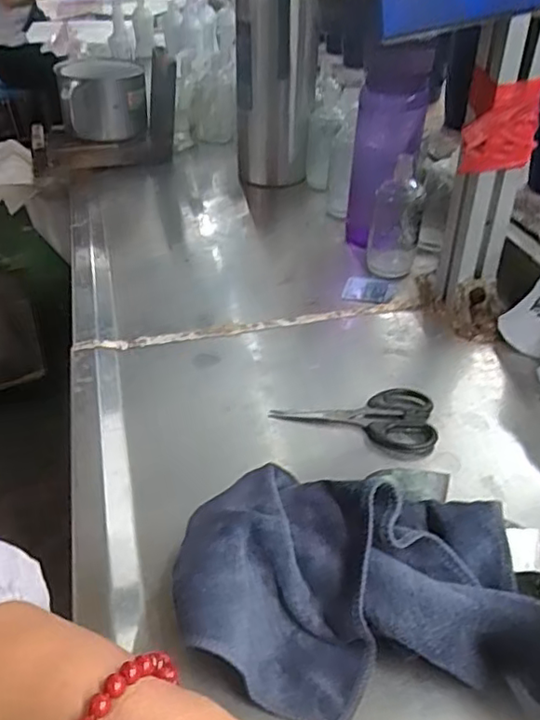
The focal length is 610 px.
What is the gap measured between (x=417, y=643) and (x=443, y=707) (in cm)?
4.4

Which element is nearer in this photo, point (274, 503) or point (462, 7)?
point (274, 503)

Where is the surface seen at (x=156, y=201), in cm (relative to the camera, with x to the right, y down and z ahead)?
(-18.0, -24.9, 98.1)

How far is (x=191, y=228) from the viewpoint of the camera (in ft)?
2.755

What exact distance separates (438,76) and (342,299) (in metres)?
0.255

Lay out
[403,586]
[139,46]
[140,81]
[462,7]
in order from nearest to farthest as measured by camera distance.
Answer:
1. [403,586]
2. [462,7]
3. [140,81]
4. [139,46]

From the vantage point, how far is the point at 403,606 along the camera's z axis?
330 millimetres

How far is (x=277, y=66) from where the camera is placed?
86.2 cm

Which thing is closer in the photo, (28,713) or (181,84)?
(28,713)

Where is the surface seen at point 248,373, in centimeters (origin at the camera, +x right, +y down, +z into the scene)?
(-2.1, 1.4, 57.6)

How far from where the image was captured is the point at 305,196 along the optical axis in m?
0.904

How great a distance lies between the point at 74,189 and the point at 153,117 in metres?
0.199

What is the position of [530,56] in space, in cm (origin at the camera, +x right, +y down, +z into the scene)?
(20.2, -23.5, 51.3)

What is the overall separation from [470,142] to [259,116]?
43.7 cm

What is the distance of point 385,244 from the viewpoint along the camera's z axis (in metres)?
0.728

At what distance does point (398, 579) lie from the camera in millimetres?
338

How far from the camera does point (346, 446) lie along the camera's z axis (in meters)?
0.501

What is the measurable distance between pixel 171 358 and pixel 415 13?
34.1 centimetres

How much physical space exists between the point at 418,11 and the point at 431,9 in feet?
0.040

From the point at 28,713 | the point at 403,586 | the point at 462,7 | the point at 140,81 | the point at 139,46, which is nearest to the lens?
the point at 28,713

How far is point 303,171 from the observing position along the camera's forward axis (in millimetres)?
922

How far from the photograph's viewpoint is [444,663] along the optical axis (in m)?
0.319

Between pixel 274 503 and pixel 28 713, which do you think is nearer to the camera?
pixel 28 713
